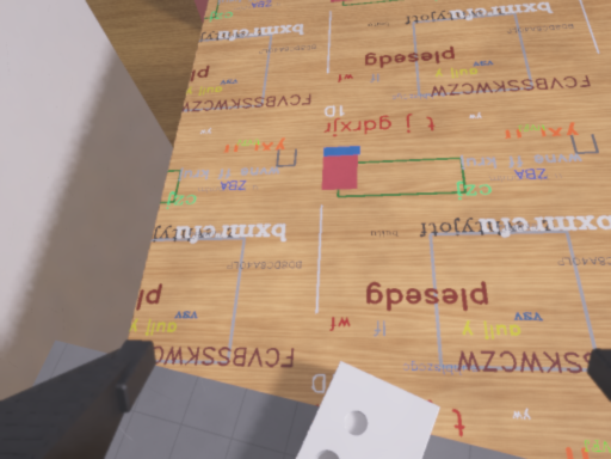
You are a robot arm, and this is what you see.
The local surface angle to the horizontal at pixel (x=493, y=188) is 0°.
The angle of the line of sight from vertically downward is 31°.
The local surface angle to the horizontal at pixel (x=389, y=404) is 0°.
